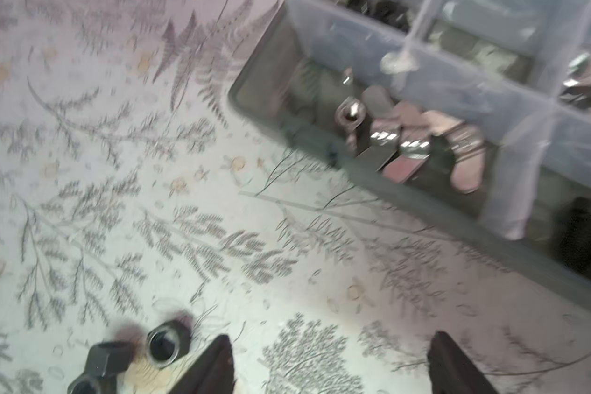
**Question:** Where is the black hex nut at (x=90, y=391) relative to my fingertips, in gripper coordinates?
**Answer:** 136 mm to the left, 96 mm down, 47 mm forward

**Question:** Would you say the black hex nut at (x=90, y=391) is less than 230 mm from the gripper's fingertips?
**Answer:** yes

